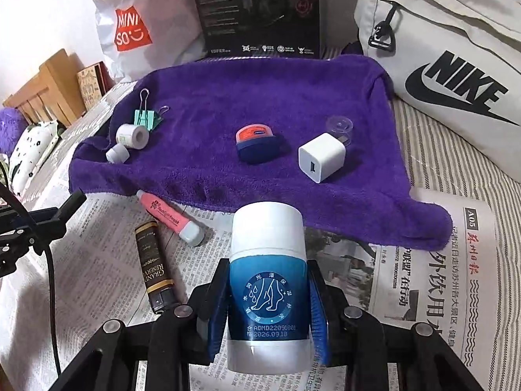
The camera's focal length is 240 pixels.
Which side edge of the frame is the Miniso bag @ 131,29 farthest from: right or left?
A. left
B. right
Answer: B
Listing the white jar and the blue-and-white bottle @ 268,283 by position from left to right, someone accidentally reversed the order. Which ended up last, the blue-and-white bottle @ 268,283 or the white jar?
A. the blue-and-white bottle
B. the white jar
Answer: B
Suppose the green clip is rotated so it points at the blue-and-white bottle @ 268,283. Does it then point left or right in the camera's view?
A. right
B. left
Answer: A
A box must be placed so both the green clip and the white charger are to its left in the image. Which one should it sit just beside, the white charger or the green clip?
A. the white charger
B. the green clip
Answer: A
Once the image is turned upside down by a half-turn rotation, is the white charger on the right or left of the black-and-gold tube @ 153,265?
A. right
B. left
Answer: B
